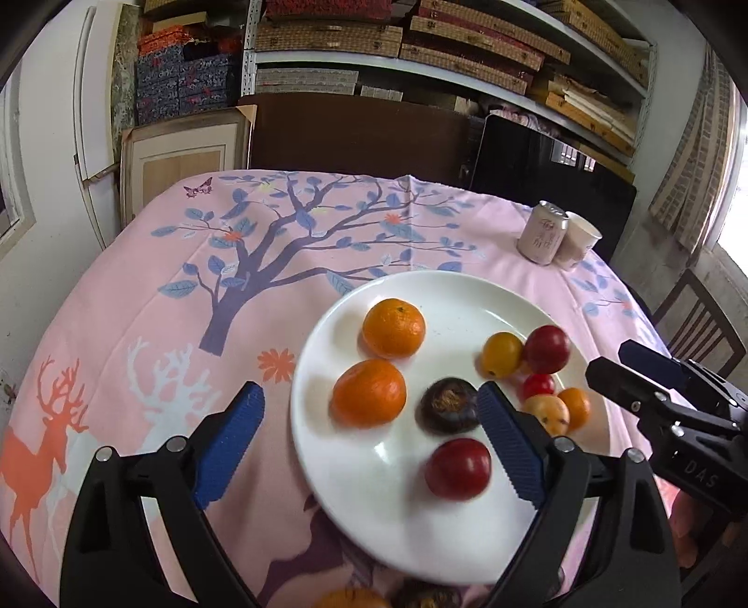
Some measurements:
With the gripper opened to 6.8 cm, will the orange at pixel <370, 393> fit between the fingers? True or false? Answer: True
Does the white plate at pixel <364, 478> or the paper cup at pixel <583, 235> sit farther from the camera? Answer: The paper cup lies farther out.
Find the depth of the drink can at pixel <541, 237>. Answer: Around 37.2 cm.
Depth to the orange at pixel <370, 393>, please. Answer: Roughly 15.8 cm from the viewpoint.
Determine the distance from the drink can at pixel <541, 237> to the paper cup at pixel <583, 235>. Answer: Somewhere around 7.6 cm.
